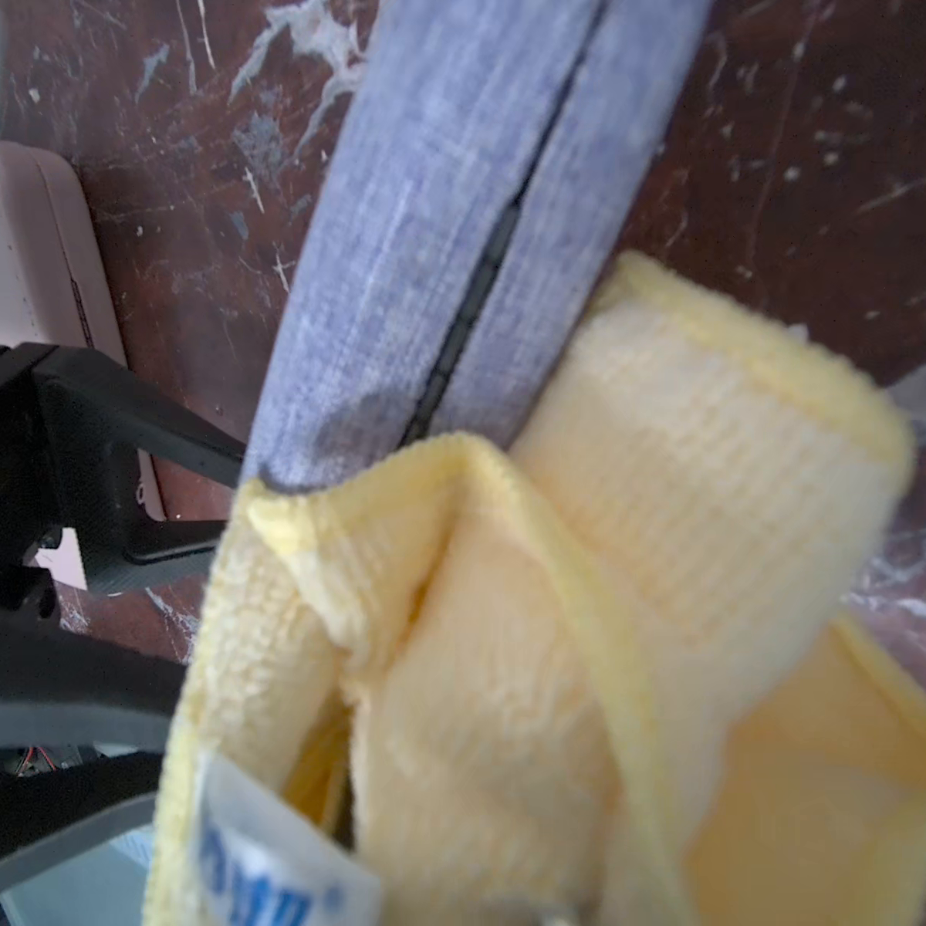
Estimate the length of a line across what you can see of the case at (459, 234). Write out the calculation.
True size ≈ 3.3 cm
Opposite edges: (321, 189), (598, 279)
Size in pixels = √((598 − 321)² + (279 − 189)²) = 291 px
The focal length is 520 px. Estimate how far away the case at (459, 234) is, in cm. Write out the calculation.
Depth = focal length × true size ÷ size in pixels = 520 × 3.3 ÷ 291 = 5.9 cm
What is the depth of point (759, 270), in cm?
10.5
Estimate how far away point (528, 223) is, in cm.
5.6
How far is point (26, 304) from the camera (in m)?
0.184
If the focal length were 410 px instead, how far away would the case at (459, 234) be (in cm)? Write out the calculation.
Depth = focal length × true size ÷ size in pixels = 410 × 3.3 ÷ 291 = 4.6 cm
